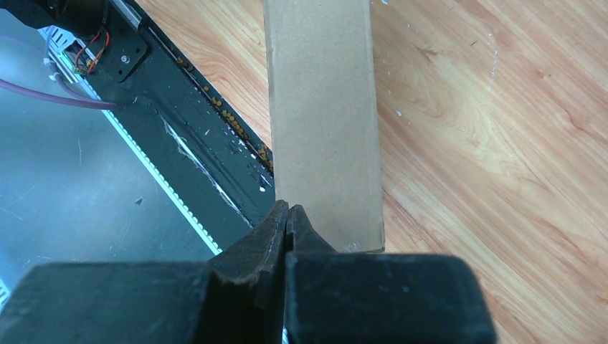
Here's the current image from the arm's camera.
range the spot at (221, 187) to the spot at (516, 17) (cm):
37.8
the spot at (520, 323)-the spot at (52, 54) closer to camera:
spot at (520, 323)
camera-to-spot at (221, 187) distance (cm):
39.7
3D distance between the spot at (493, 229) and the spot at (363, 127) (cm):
24.6
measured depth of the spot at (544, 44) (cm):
30.6
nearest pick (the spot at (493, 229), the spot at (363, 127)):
spot at (363, 127)
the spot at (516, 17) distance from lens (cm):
31.0
